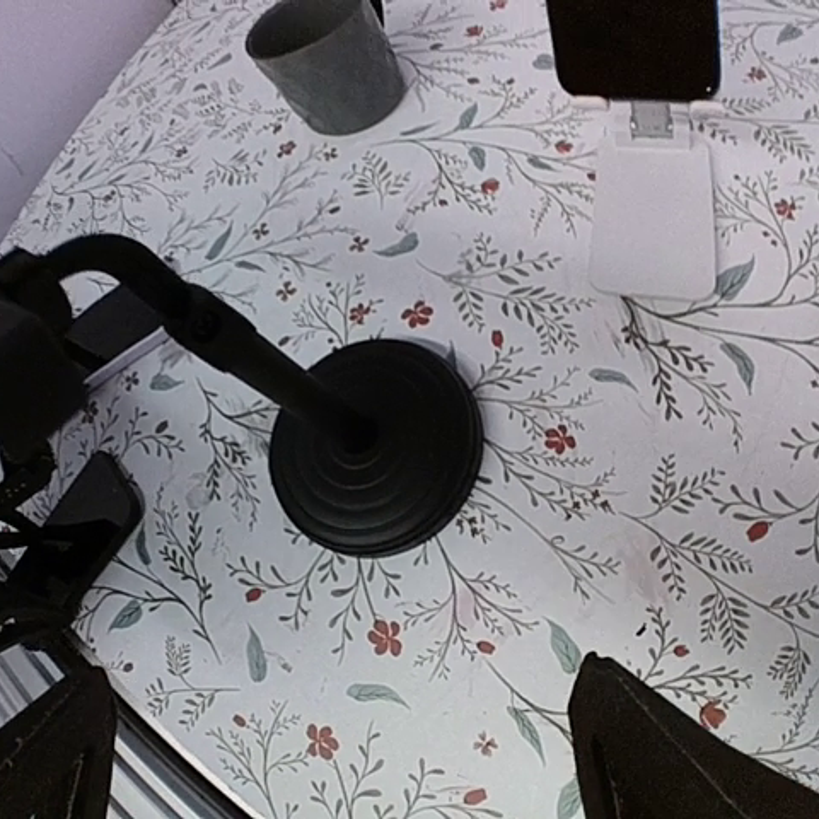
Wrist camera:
Question: Left or right: which way must the jaws travel to line up with the held phone at 86,521?
A. right
B. left
Answer: B.

